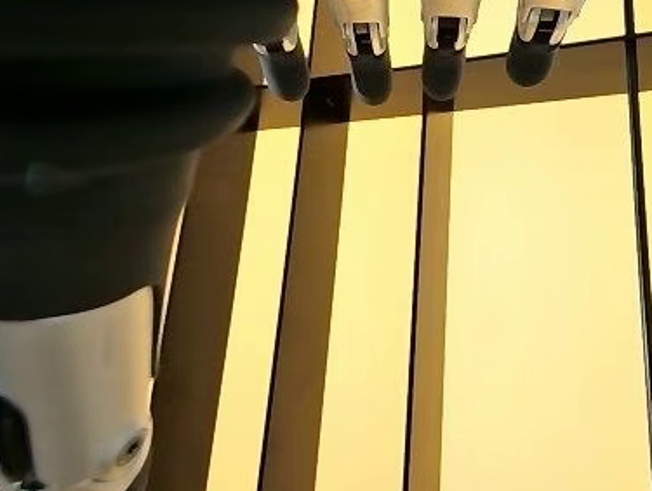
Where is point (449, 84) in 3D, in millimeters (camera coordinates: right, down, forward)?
(40, -52, 175)

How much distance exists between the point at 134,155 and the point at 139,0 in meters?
0.02

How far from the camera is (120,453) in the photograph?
0.08m

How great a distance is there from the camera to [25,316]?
66 millimetres

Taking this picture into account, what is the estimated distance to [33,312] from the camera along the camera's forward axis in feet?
0.22

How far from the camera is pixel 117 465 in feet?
0.27

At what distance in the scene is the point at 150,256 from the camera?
7.1 cm

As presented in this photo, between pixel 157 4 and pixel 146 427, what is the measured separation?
0.196 feet

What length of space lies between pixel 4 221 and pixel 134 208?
13 mm

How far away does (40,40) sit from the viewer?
0.180 feet

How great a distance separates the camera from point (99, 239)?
65mm

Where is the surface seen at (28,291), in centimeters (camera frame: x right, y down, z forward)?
(-3.3, 0.5, 6.5)

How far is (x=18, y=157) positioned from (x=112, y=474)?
4.8cm

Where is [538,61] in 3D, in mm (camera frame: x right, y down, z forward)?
(59, -51, 149)

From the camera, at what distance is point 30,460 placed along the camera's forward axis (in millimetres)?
75

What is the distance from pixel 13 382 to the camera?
69 mm
